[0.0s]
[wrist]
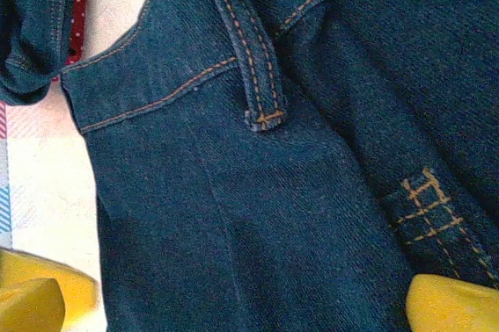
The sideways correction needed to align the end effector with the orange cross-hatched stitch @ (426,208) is 6cm to the right.
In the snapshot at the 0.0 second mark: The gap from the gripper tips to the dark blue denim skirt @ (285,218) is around 5cm.
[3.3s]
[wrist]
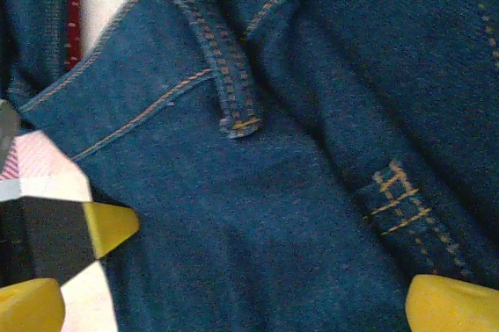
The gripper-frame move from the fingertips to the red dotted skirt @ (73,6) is 13cm to the left, 7cm up and 25cm forward.
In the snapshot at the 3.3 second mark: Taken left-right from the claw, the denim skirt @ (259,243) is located 1cm to the right.
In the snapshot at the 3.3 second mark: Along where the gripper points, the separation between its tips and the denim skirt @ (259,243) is 5cm.
